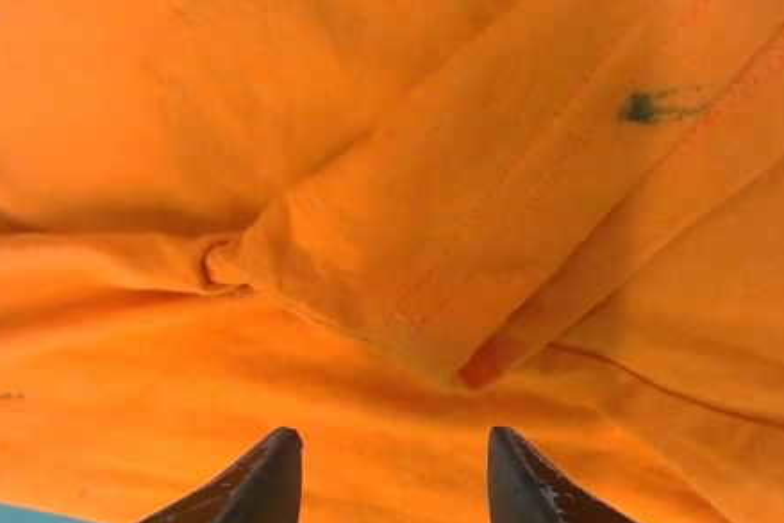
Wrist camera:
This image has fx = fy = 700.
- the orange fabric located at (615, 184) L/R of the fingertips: right
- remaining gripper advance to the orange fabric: 3.6 cm
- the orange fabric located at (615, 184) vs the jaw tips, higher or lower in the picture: higher
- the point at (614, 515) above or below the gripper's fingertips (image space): below
